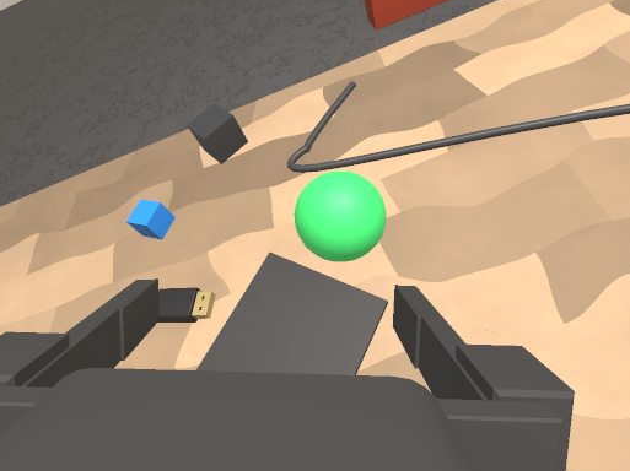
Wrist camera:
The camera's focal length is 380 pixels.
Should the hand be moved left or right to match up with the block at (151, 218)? left
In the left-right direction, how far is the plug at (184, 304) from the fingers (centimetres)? left by 6.8
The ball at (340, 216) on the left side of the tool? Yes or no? no
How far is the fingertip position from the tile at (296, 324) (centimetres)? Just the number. 8.2
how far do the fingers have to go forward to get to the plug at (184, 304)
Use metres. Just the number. 0.092
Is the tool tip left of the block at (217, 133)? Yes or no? no
